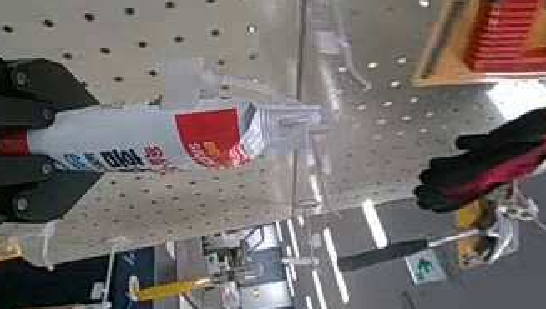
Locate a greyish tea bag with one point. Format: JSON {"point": null}
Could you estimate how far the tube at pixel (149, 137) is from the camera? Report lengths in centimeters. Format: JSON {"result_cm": 10}
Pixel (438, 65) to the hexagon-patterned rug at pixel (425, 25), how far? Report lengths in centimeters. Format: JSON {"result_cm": null}
